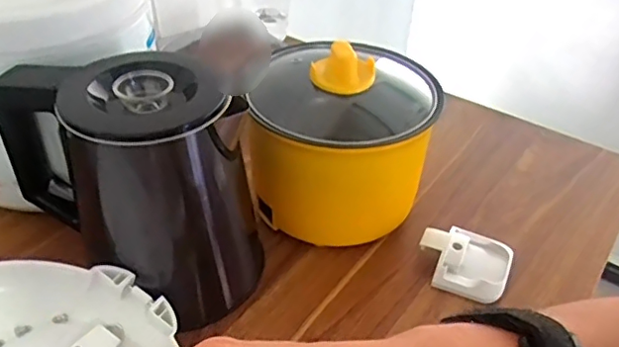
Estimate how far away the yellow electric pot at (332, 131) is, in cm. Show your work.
Endpoints: (344, 41), (344, 246)
Actual size ≈ 18.8 cm
Size in the image = 246 - 41 = 205 px
Focal length ≈ 560 px
Distance = focal length × actual size / size in the image = 560 × 18.8 / 205 = 51.4 cm
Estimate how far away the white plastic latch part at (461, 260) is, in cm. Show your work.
Endpoints: (419, 245), (509, 276)
Actual size ≈ 8.4 cm
Size in the image = √((509 - 419)² + (276 - 245)²) = 95 px
Distance = focal length × actual size / size in the image = 560 × 8.4 / 95 = 49.5 cm
